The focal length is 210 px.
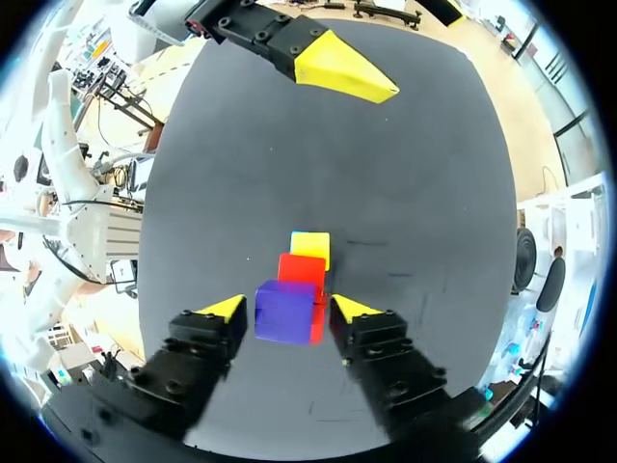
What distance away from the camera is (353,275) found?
236mm

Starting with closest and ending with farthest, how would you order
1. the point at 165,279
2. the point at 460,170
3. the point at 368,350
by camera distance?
the point at 368,350 → the point at 460,170 → the point at 165,279

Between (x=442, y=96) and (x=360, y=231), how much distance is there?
0.972 feet

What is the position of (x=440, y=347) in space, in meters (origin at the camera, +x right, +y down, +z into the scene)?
(0.215, 0.183, 0.204)

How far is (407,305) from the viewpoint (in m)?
0.22

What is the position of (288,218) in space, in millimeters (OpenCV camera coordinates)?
(-8, -8, 253)

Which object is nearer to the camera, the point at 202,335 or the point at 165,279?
the point at 202,335

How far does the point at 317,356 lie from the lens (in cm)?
23.1

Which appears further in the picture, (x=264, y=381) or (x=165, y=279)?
(x=165, y=279)

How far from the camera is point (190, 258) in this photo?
0.27m

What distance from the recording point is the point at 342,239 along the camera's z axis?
0.24 meters

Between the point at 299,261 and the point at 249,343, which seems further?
the point at 249,343

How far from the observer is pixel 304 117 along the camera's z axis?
26.3cm

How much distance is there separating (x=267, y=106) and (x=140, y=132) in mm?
1886

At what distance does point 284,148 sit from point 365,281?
202 millimetres

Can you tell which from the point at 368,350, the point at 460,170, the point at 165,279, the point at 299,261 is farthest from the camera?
the point at 165,279

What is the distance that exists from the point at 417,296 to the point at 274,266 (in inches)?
7.60

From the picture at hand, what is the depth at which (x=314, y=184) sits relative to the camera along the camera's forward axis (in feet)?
0.83

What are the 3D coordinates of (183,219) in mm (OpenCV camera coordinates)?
(-168, -8, 275)

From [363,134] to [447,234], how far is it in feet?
0.59

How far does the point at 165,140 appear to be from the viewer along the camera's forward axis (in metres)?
0.30

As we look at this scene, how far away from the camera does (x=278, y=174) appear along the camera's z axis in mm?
260

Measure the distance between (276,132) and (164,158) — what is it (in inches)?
8.17
